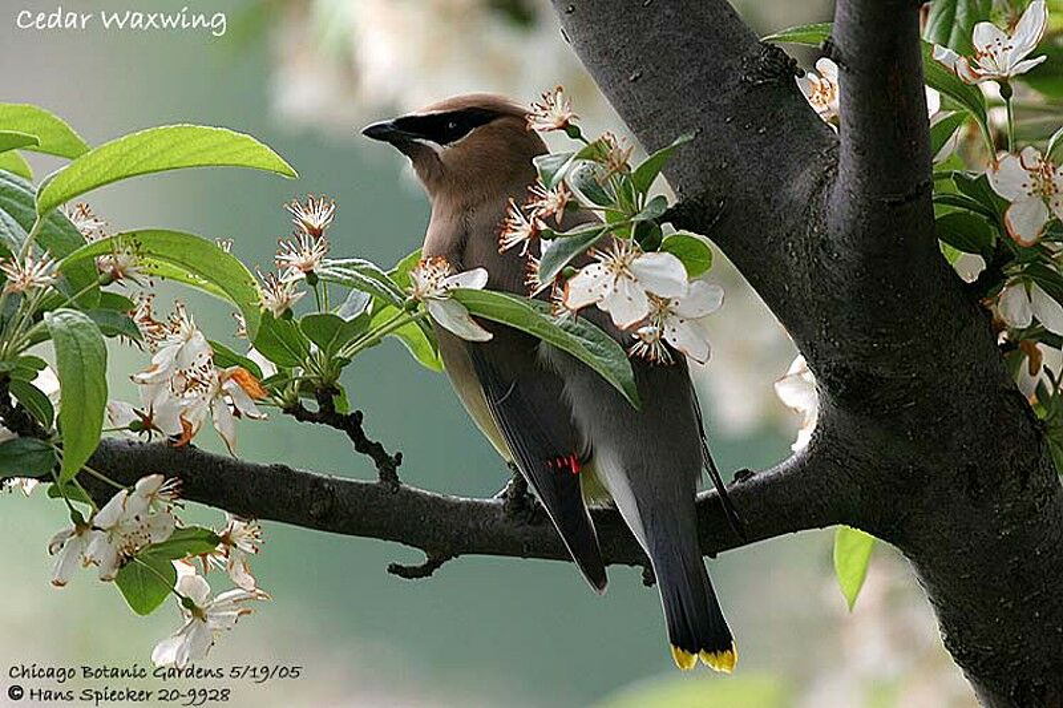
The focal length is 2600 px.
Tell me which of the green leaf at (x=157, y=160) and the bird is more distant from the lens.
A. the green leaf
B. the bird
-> B.
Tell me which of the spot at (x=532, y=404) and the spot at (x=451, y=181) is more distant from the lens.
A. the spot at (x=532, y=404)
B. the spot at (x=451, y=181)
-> B.
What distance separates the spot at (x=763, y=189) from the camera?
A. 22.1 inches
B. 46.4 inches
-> A.
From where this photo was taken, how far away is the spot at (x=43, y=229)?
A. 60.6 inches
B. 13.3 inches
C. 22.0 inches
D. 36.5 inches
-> C.
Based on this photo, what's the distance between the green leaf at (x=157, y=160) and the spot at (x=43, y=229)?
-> 1.2 inches
